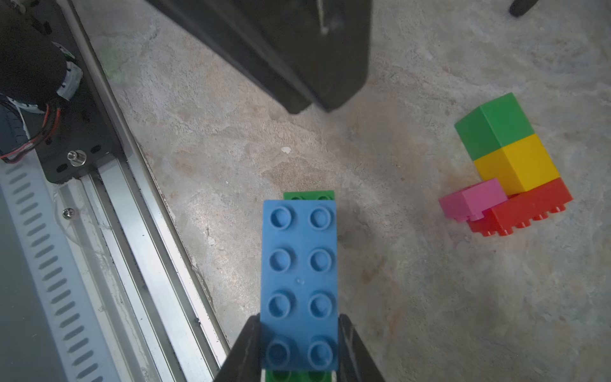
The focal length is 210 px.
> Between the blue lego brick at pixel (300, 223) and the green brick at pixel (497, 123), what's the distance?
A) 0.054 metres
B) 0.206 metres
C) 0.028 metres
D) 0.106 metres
B
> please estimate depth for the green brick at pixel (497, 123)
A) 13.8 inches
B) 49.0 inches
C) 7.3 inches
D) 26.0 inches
C
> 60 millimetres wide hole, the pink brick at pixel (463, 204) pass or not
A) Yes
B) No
A
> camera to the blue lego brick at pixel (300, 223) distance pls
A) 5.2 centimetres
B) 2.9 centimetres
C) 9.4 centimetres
C
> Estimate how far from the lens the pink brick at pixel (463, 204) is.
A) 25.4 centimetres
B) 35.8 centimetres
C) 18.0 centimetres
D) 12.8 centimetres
C
